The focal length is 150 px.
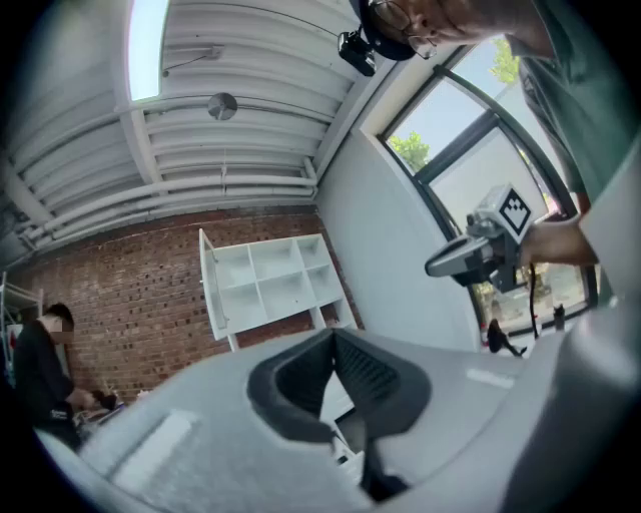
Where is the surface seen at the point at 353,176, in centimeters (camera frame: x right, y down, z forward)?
(29.9, -88.2, 159.4)

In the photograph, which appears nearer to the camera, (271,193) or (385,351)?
(385,351)

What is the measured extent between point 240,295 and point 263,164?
4.927 feet

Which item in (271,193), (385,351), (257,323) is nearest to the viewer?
(385,351)

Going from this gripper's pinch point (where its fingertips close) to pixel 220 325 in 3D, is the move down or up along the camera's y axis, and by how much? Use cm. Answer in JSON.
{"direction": "down", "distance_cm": 39.4}

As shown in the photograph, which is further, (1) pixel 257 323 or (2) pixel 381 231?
(2) pixel 381 231

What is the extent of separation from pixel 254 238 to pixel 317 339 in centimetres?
173.0

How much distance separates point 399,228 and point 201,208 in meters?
2.095

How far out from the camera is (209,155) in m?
1.213

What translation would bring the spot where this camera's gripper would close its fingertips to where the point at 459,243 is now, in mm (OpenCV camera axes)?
(229, -72, 110)

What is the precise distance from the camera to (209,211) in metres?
1.475

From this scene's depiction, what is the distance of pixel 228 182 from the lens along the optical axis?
123.0 centimetres

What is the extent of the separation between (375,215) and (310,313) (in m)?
1.172

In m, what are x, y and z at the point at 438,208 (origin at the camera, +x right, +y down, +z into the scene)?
(0.992, -0.406, 1.140)

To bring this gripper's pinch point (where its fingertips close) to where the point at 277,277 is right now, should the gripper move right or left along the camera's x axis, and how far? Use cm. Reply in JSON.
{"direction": "left", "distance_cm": 43.4}

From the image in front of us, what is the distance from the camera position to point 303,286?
1.385m

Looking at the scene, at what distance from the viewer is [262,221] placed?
68.24 inches

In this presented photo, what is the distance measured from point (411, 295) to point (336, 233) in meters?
1.177

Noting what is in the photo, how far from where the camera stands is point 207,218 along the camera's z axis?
56.57 inches

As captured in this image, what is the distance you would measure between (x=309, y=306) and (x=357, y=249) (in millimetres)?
851

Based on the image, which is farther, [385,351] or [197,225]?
[197,225]

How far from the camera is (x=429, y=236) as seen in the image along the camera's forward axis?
41.76 inches

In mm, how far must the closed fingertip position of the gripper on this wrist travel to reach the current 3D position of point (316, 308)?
1269

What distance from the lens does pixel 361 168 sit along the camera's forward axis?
1.488m

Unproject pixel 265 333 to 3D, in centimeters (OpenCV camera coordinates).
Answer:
(-58.1, 75.6, 129.5)

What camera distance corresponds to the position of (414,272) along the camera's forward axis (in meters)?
1.229

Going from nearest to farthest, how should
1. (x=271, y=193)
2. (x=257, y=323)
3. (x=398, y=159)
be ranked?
(x=257, y=323), (x=398, y=159), (x=271, y=193)
